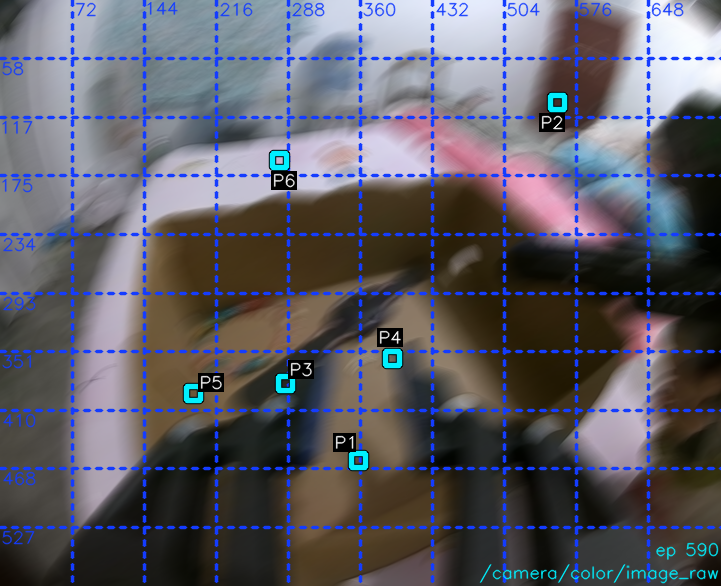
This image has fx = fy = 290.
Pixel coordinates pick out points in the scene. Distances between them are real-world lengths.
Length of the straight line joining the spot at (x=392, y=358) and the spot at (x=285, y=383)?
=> approx. 3.6 in
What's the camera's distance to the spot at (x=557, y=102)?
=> approx. 74.1 in
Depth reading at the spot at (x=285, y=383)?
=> approx. 8.5 in
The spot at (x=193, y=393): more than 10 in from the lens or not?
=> no
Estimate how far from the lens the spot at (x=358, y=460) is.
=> approx. 7.3 in
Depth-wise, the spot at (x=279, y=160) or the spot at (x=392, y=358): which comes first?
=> the spot at (x=392, y=358)
